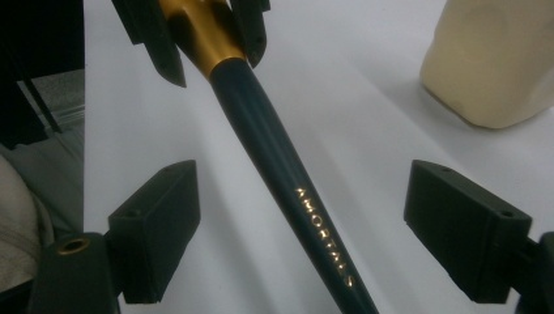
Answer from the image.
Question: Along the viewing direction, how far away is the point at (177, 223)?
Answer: It's 0.081 m away.

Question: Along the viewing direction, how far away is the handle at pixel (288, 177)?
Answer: It's 0.095 m away.

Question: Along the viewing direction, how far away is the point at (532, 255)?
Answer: It's 0.064 m away.

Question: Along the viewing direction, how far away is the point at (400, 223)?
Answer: It's 0.166 m away.

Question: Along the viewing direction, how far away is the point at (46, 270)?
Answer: It's 0.054 m away.

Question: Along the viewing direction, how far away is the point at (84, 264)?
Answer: It's 0.055 m away.

